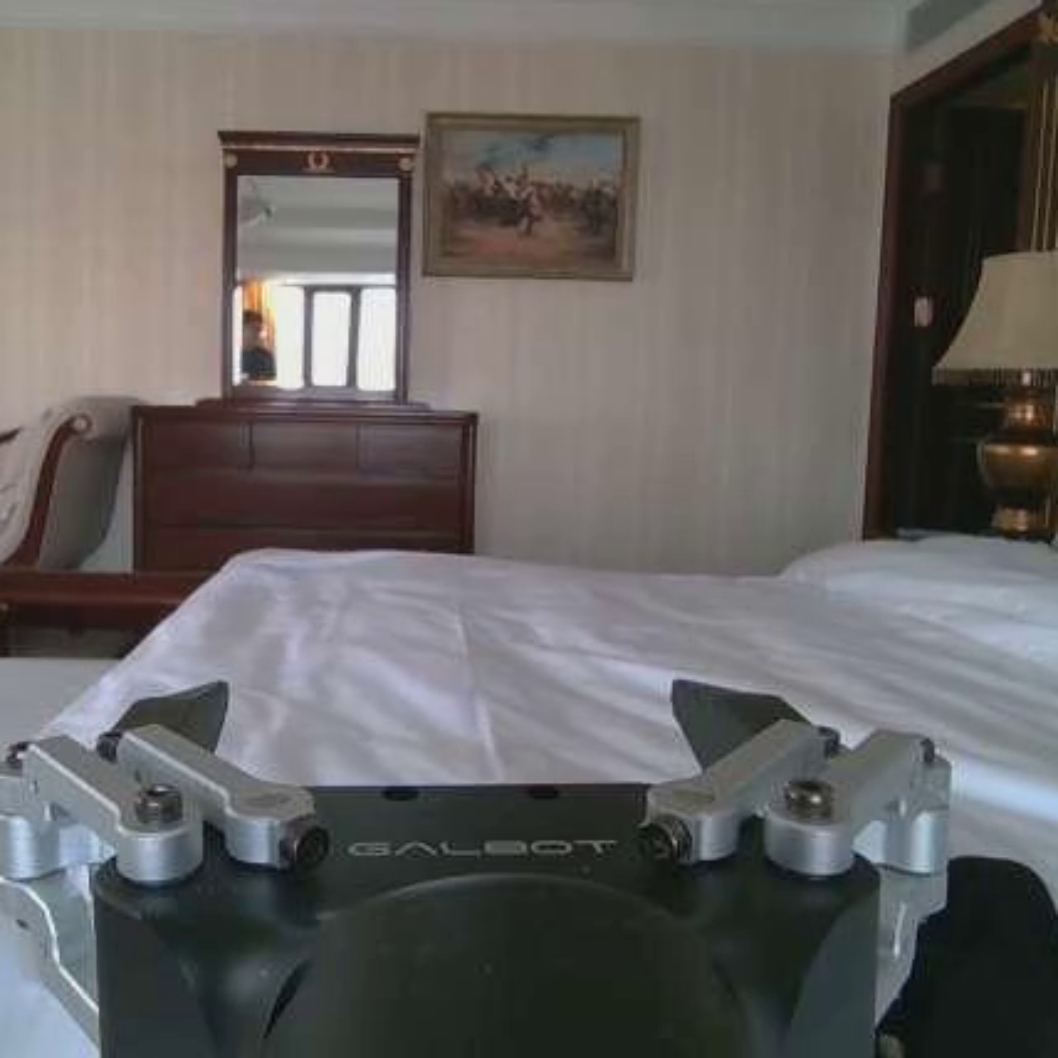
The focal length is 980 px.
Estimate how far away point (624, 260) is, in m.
3.687
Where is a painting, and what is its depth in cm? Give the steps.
Location: (530, 194)
Edge pixels: (425, 194), (635, 198)
Size in the image = sqrt((635 - 425)^2 + (198 - 194)^2) = 210 px
Actual size: about 79.3 cm
Depth = focal length * actual size / size in the image = 980 * 79.3 / 210 = 370.1 cm
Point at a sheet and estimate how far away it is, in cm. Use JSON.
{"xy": [381, 663], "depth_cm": 108.3}
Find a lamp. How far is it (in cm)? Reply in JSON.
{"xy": [1034, 330], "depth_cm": 235.1}
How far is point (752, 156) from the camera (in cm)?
366.5
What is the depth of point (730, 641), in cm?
123.8
